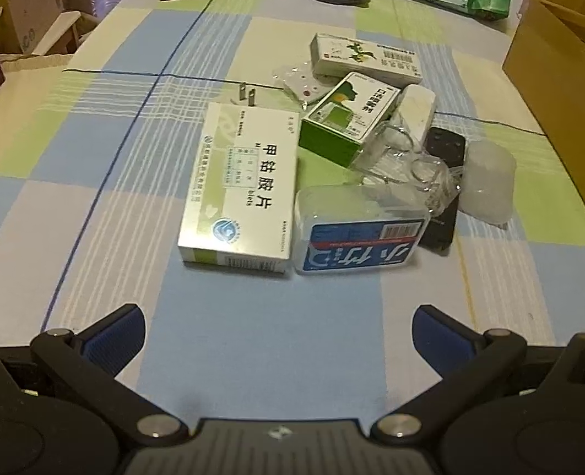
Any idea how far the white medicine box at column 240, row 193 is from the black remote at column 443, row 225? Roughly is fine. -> I'd say 6 inches.
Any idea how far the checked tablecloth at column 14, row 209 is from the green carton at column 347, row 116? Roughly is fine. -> I'd say 11 inches.
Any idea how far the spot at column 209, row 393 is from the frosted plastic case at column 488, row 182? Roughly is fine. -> I'd say 12 inches.
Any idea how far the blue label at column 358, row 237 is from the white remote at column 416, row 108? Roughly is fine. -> I'd say 9 inches.
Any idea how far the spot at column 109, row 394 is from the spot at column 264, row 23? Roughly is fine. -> I'd say 22 inches.
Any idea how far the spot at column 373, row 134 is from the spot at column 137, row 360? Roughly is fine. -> I'd say 10 inches.
